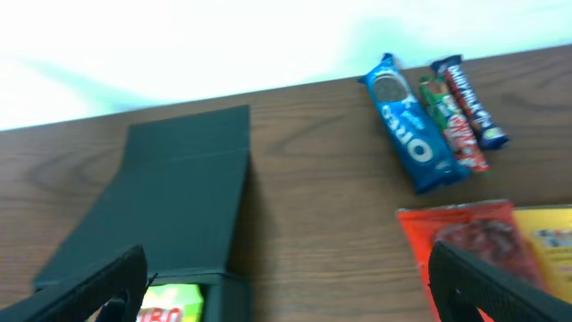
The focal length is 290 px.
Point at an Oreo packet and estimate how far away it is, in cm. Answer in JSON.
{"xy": [433, 169], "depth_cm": 30.4}
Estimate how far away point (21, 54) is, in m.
0.395
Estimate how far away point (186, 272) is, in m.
0.257
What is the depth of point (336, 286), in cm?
30.2
